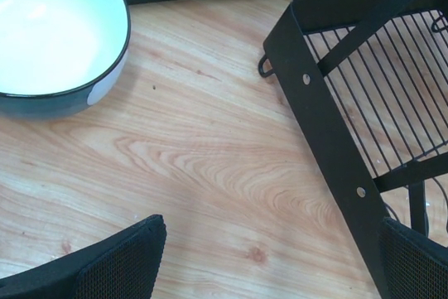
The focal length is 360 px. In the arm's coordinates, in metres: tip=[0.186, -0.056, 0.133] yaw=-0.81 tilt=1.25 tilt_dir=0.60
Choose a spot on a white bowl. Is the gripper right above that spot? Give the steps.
White bowl: pixel (13, 36)
Spot straight below the gripper: (196, 258)
Error right in the picture ≈ -0.135 m
Error up in the picture ≈ 0.124 m
Picture right, in the arm's axes = (cos(yaw), sin(yaw)) = (cos(-0.81), sin(-0.81)) = (0.689, -0.724)
Picture up, in the arm's axes = (-sin(yaw), cos(yaw)) = (0.724, 0.689)
Move = error right × picture right + error up × picture up = -0.135 × (0.689, -0.724) + 0.124 × (0.724, 0.689) = (-0.003, 0.183) m
Target = tip + move = (0.186, -0.056) + (-0.003, 0.183) = (0.183, 0.127) m
Length of the move = √((-0.003)² + 0.183²) = 0.183 m
Lined up (within 0.02 m)? 0.183 ≥ 0.02, so no
